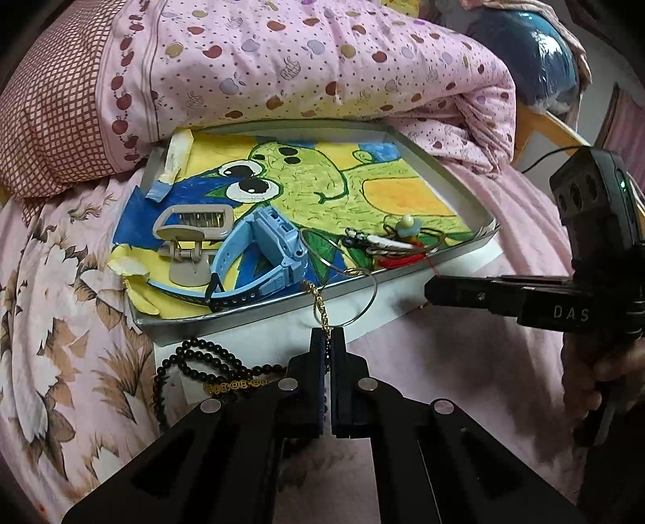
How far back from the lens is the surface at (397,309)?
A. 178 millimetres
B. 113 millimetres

A

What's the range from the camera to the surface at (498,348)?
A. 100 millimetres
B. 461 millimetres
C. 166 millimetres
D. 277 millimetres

C

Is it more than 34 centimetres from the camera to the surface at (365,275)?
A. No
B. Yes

A

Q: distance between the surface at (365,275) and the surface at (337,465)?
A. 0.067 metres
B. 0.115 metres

B

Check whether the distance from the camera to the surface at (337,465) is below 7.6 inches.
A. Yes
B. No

A

